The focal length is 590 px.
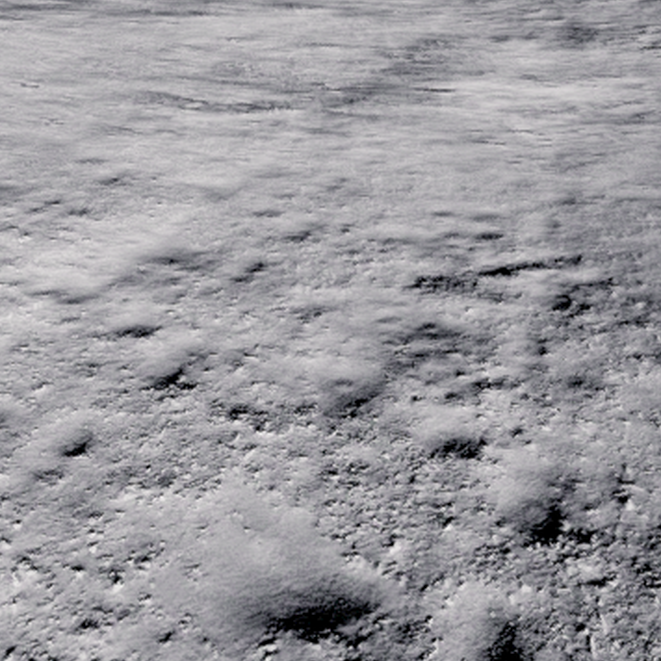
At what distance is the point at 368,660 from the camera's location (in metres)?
4.97

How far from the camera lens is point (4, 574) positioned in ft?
16.3

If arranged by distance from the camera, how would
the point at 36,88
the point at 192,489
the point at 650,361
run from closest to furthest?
the point at 192,489
the point at 650,361
the point at 36,88

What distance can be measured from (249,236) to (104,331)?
11.0 ft

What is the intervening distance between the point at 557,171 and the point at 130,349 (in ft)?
35.3

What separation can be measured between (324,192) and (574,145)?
741cm

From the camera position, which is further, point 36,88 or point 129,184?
point 36,88

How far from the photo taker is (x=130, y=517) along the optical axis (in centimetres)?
558

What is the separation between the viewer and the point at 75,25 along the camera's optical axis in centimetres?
2158

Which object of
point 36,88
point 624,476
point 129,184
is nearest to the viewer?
point 624,476

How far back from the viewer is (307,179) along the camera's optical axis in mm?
12374

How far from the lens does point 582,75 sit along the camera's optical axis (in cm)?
2192

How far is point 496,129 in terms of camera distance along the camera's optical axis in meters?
16.2

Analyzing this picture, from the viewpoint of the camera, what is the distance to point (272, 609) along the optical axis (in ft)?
16.9

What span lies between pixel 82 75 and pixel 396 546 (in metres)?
16.2

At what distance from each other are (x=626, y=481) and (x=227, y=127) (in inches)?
453

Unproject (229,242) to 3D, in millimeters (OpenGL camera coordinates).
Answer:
(-1739, 1520, -9872)

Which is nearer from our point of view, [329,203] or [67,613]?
[67,613]

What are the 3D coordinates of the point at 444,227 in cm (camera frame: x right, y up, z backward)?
(203, 194, -1108)

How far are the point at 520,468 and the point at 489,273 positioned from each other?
13.0 ft

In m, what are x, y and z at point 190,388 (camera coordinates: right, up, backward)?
(-1.66, -0.65, -6.98)

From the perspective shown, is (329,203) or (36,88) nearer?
(329,203)

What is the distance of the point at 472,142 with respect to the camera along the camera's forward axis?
15.2m
